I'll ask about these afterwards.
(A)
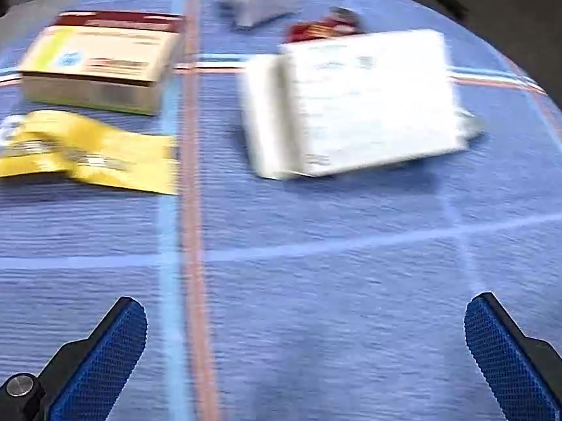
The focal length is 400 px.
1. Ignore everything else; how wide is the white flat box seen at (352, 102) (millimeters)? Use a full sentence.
The breadth of the white flat box seen at (352, 102) is about 78 mm.
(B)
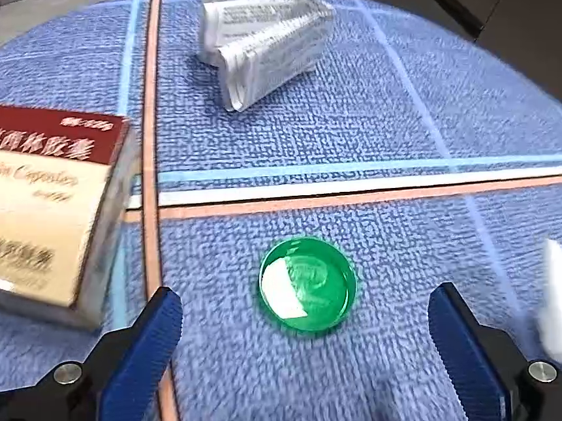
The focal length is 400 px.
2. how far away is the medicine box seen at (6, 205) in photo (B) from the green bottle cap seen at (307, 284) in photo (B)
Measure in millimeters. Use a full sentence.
A string stretched from the green bottle cap seen at (307, 284) in photo (B) to the medicine box seen at (6, 205) in photo (B) would measure 116 mm.
